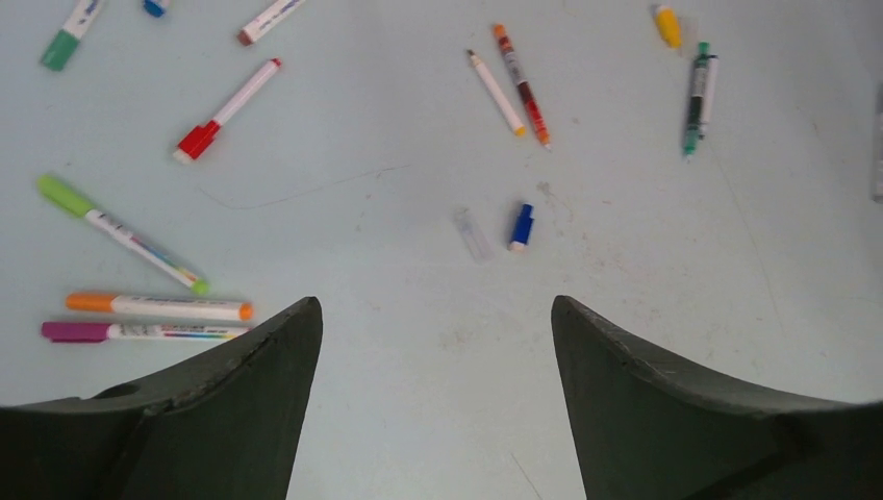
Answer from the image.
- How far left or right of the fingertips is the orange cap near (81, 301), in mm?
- 250 mm left
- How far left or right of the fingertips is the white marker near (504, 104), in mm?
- 54 mm right
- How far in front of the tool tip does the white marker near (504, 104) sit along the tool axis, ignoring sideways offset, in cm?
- 25.5 cm
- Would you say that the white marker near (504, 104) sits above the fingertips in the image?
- yes
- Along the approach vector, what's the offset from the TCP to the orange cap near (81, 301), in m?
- 0.089 m
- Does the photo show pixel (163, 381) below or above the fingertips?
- below
